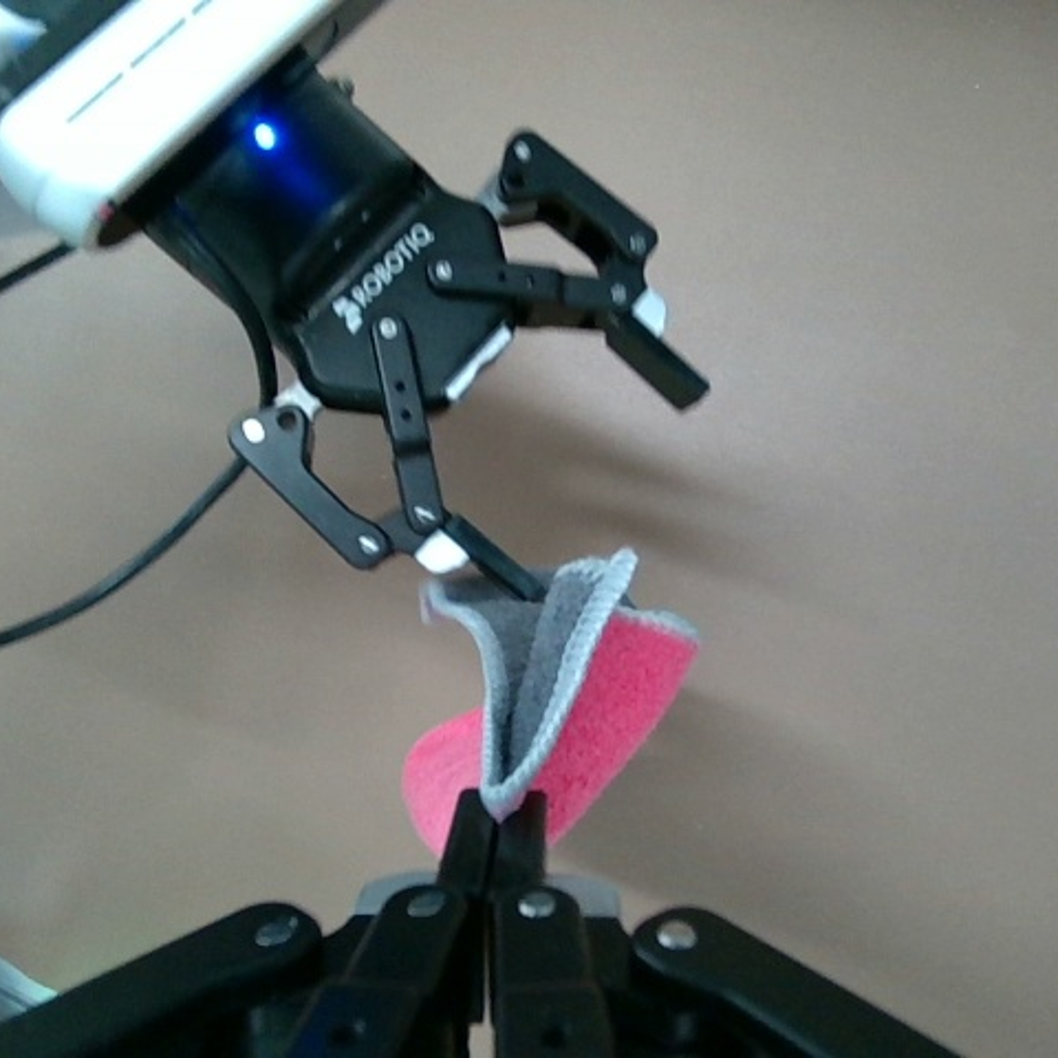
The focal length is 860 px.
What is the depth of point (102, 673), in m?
0.600
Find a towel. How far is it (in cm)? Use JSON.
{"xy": [578, 686], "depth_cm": 15.7}
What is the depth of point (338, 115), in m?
0.242
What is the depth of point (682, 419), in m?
0.536
